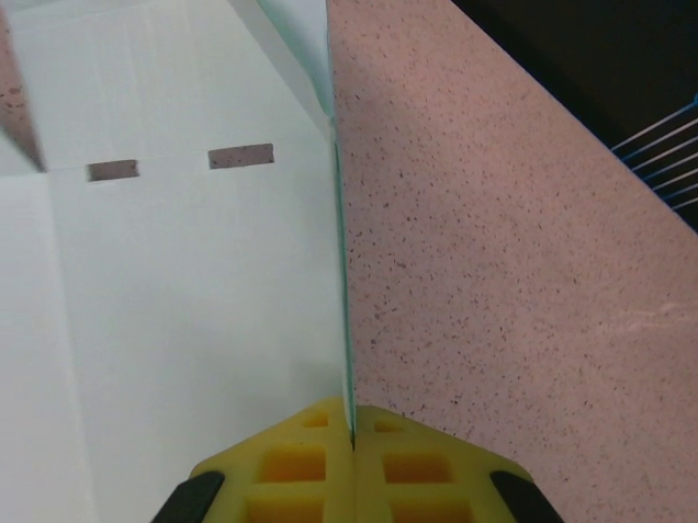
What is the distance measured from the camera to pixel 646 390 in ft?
1.262

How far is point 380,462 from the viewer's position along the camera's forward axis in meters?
0.067

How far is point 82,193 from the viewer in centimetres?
13.6

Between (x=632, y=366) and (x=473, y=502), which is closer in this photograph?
(x=473, y=502)

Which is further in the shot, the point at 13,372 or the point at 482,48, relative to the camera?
the point at 482,48

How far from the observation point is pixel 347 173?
31.5 centimetres

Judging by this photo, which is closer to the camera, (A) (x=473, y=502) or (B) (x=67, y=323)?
(A) (x=473, y=502)

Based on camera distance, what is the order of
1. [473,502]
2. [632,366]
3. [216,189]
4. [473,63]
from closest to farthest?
1. [473,502]
2. [216,189]
3. [632,366]
4. [473,63]

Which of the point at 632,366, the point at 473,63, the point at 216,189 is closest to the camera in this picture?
the point at 216,189

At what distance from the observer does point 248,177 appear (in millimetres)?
120

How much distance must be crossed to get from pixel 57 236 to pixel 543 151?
41.5cm

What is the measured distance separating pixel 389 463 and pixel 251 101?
0.308 feet

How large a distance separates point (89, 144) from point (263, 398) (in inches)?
3.73

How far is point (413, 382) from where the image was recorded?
0.948 feet

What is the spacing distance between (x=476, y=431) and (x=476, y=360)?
0.163 ft

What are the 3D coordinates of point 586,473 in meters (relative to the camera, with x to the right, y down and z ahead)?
(0.184, 0.164, 0.328)

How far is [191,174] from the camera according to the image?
127 millimetres

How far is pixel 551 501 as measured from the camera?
1.008 ft

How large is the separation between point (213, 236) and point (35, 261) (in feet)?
0.210

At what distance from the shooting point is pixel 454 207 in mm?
350

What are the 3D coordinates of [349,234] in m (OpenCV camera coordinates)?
(0.000, -0.019, 0.302)

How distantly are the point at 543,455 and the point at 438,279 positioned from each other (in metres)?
0.153

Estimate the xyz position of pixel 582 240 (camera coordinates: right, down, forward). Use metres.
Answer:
(0.222, -0.020, 0.407)
